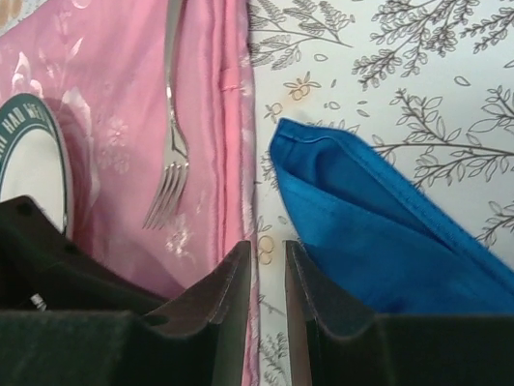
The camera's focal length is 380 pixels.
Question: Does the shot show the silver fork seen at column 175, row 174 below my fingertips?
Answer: no

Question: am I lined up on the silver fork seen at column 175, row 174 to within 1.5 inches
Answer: no

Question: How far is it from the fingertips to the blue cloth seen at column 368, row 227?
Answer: 4.0 centimetres

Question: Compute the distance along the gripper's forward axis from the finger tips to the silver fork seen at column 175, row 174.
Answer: 6.8 centimetres

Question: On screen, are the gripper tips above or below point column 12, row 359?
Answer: above

